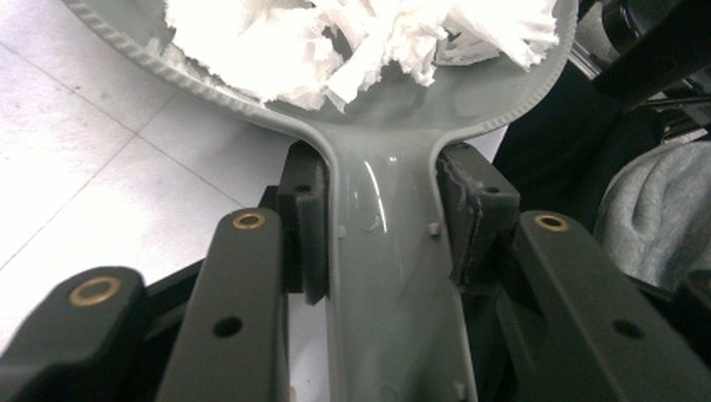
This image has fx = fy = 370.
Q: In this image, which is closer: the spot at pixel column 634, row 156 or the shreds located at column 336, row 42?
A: The shreds located at column 336, row 42
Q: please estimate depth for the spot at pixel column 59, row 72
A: 10.2 centimetres
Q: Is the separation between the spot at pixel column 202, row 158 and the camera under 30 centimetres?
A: Yep
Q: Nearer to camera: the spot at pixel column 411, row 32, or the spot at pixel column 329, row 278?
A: The spot at pixel column 329, row 278
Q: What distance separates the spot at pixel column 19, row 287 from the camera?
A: 8.8 centimetres
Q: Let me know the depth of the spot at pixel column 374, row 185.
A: 9.4 centimetres
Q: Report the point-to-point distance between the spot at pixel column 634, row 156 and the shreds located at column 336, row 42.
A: 28.7 centimetres
